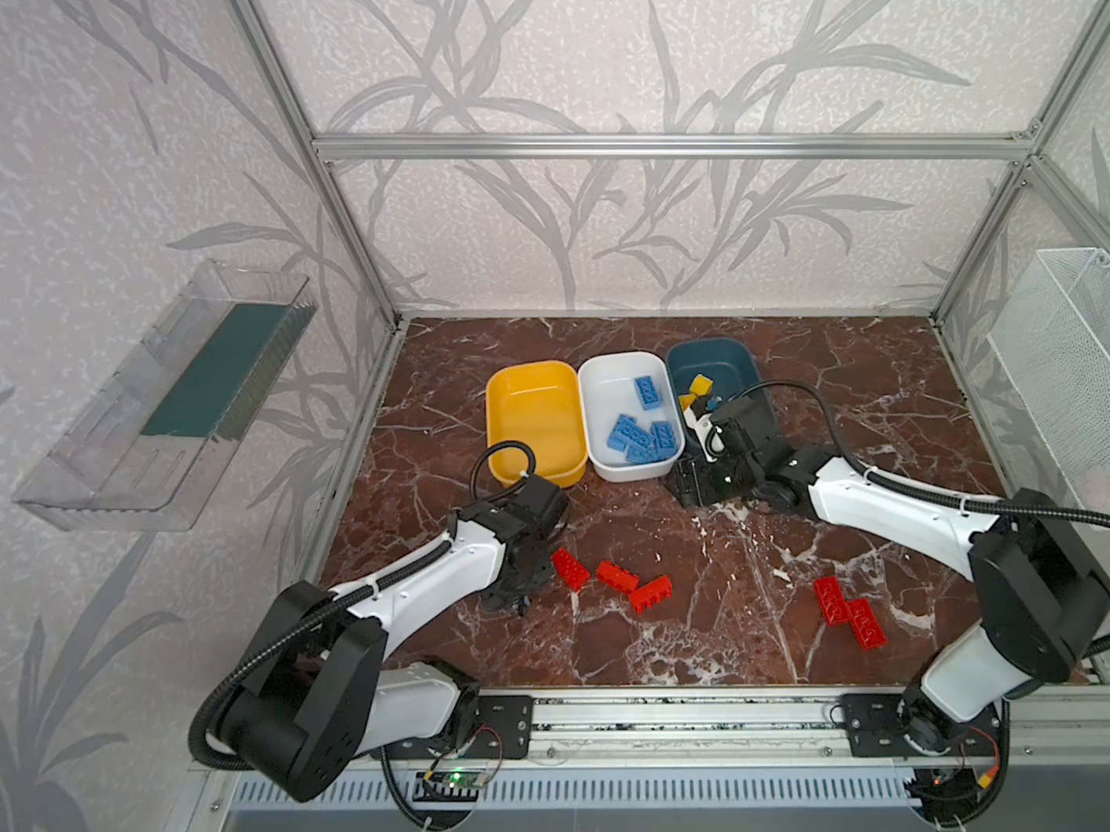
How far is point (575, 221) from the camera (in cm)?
110.2
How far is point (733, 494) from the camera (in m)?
0.76
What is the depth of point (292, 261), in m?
0.95
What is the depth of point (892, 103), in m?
0.94
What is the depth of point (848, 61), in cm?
88.1
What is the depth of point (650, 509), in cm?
95.4
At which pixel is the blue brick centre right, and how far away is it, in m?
(626, 431), 0.992 m
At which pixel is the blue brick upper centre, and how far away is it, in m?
(635, 454), 1.004 m
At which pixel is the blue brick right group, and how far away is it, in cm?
(647, 390), 107.4 cm
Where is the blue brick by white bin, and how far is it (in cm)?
(663, 433), 100.9 cm
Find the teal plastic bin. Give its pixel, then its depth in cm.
(732, 364), 112.5 cm
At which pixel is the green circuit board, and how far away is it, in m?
(464, 778), 0.716 m
